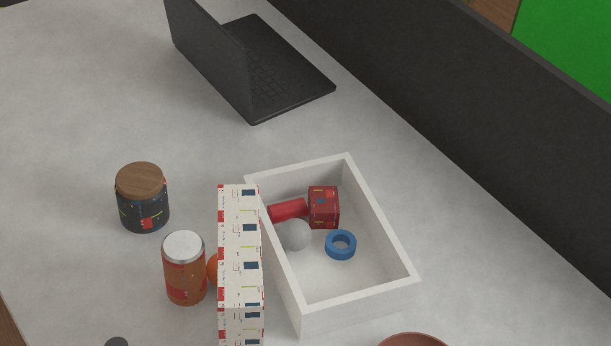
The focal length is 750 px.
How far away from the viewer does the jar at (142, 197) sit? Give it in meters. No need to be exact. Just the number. 1.2
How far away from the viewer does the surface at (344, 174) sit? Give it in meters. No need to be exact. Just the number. 1.4
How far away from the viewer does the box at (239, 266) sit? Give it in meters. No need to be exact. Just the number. 0.9
